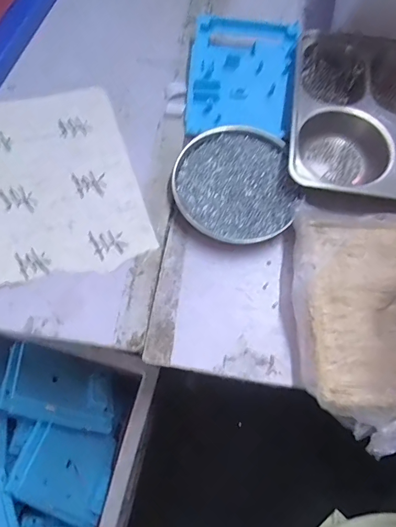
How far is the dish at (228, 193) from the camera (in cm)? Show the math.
Opposite edges: (171, 188), (299, 188)
Actual size ≈ 13.6 cm
Size in the image = 299 − 171 = 128 px
Focal length ≈ 400 px
Depth = focal length × actual size ÷ size in the image = 400 × 13.6 ÷ 128 = 42.5 cm
